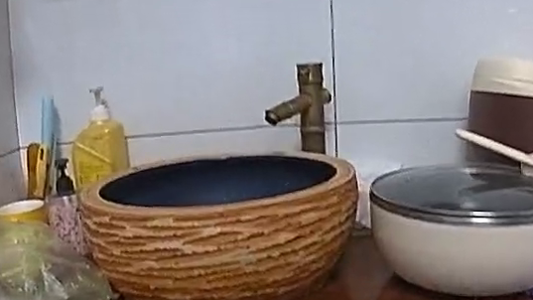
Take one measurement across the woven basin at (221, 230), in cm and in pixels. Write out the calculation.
Actual size: about 34.3 cm
Opposite edges: (84, 242), (351, 231)
Size in the image = sqrt((351 - 84)^2 + (242 - 231)^2) = 267 px
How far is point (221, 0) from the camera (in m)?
1.01
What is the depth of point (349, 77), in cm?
107.0
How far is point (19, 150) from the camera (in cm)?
103.6
